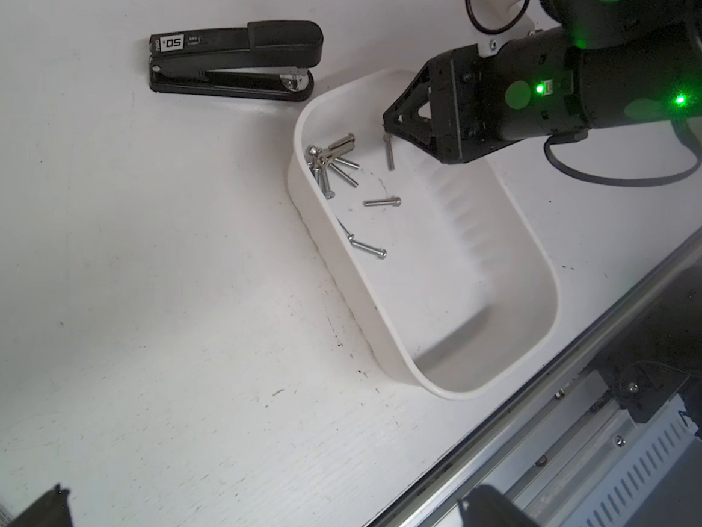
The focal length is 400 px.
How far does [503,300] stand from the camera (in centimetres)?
40.5

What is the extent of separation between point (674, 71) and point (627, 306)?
347mm

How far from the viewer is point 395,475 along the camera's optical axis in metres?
0.34

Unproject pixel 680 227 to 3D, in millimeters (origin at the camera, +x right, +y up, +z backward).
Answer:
(381, 38, -568)

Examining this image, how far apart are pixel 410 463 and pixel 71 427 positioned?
266 millimetres

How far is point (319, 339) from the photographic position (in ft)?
1.12

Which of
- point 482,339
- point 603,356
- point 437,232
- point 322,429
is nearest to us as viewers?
point 322,429

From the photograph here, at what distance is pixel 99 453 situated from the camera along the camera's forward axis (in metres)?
0.25

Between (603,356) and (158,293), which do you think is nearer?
(158,293)

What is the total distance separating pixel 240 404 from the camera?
302 mm

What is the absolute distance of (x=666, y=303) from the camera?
0.51 meters

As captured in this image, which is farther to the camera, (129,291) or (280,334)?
(280,334)

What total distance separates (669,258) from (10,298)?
0.67 m

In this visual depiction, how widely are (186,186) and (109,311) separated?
116mm

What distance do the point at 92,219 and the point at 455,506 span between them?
0.37 metres

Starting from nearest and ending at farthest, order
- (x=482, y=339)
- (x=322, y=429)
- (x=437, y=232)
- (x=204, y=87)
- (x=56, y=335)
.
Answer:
(x=56, y=335) < (x=322, y=429) < (x=204, y=87) < (x=482, y=339) < (x=437, y=232)

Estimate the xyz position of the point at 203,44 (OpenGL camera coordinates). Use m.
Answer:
(-0.124, 0.170, -0.324)

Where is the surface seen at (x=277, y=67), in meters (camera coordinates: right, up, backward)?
(-0.067, 0.162, -0.357)

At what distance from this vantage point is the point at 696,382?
48.4 centimetres

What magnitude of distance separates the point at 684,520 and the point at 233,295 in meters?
0.48

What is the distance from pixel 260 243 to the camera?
0.34 m

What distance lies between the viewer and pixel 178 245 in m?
0.31

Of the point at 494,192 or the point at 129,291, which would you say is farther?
the point at 494,192
